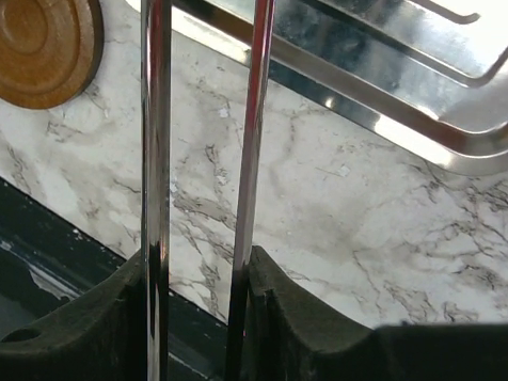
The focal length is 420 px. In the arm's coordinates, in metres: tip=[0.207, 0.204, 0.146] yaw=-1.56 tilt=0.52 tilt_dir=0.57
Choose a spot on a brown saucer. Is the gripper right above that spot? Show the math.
Brown saucer: pixel (21, 9)
Spot straight below the gripper: (265, 141)
Gap right in the picture ≈ -0.157 m
Gap up in the picture ≈ 0.076 m
Picture right, in the arm's axes = (cos(yaw), sin(yaw)) = (cos(-1.56), sin(-1.56)) = (0.011, -1.000)
Picture up, in the arm's axes = (-sin(yaw), cos(yaw)) = (1.000, 0.011)
Move = gap right × picture right + gap up × picture up = -0.157 × (0.011, -1.000) + 0.076 × (1.000, 0.011) = (0.074, 0.158) m
New position = tip + move = (0.207, 0.204) + (0.074, 0.158) = (0.281, 0.362) m
Distance to move = √(0.074² + 0.158²) = 0.174 m
Lined up (within 0.02 m)? 0.174 ≥ 0.02, so no
